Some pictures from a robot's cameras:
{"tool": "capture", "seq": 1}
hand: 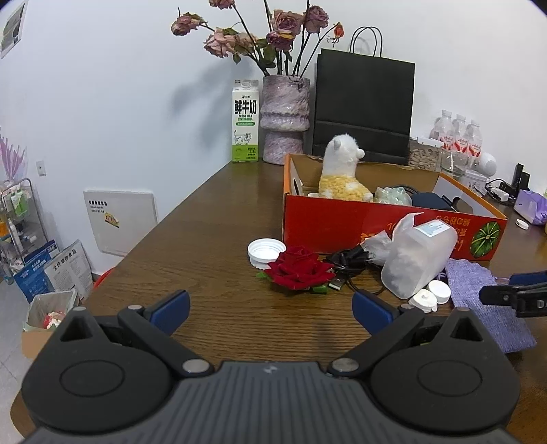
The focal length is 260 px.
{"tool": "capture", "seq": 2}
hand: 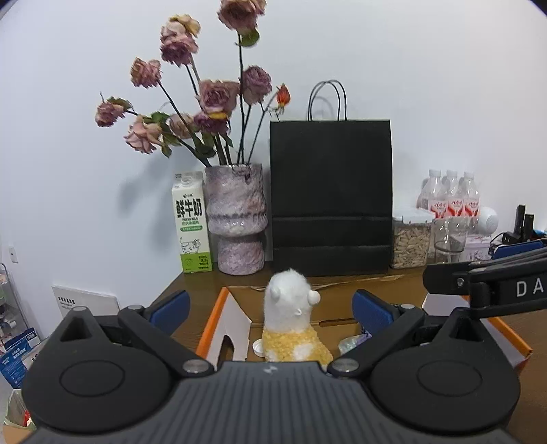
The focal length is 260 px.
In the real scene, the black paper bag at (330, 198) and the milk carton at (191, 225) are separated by 12 in, point to point.
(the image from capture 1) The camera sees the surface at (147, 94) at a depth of 29 in.
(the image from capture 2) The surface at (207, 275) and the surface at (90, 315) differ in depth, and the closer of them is the surface at (90, 315).
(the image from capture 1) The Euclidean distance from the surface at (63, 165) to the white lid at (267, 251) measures 49 in.
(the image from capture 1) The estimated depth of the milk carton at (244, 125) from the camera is 26 in.
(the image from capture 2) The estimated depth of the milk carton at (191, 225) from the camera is 22 in.
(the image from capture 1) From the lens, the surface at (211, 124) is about 30 in away.
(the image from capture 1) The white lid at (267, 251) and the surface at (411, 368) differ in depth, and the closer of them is the surface at (411, 368).
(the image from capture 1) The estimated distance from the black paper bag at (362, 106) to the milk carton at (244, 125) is 12 in.
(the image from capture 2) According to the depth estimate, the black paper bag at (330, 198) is 20 in from the camera.
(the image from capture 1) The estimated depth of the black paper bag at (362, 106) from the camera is 22 in.
